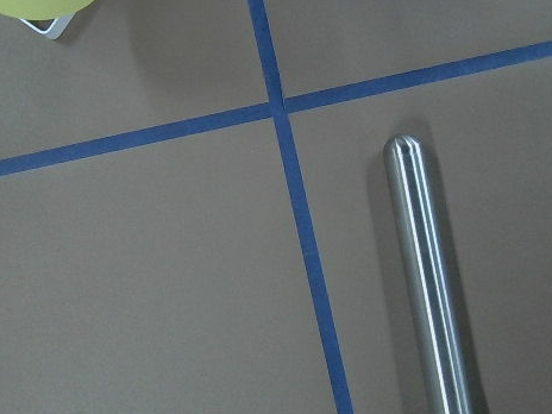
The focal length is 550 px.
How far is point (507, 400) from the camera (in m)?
0.343
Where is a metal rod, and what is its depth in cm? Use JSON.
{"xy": [439, 346], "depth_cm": 32.8}
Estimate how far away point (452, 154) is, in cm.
34.7
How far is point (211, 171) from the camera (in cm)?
34.6
